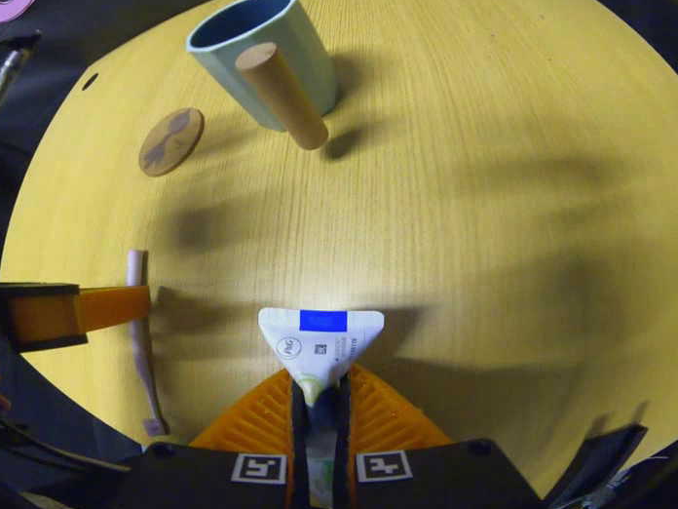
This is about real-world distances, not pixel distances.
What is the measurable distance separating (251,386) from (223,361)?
2.8 cm

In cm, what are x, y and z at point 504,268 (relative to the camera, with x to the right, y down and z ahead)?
(9.2, 1.0, 15.7)

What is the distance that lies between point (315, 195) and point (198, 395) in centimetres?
18.3

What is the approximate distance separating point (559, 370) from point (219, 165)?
287mm

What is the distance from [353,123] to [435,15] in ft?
0.60

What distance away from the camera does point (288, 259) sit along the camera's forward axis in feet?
0.64

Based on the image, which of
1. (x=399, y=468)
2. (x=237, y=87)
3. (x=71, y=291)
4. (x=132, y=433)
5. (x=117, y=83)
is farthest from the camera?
(x=117, y=83)

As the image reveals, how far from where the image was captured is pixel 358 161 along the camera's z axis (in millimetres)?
196

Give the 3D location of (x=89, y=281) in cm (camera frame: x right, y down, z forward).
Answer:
(-26.1, 3.6, 25.3)

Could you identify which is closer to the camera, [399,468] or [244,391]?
[399,468]

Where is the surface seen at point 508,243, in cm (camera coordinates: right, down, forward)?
(9.6, -0.6, 15.9)

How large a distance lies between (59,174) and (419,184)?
0.53 m

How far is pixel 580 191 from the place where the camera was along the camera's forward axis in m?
0.15

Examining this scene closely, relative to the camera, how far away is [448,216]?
0.17m

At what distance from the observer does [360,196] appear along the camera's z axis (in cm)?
19.1

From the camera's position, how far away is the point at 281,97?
0.14 meters

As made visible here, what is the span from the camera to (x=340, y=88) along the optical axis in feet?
0.71

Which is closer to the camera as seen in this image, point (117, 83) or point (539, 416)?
point (539, 416)

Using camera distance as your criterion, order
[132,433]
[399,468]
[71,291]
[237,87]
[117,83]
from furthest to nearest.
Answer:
[117,83] → [132,433] → [237,87] → [71,291] → [399,468]

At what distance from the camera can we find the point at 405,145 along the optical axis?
190 millimetres

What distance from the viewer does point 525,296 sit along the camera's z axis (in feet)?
0.49

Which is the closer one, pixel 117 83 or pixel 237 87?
pixel 237 87

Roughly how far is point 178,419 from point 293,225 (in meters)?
0.20
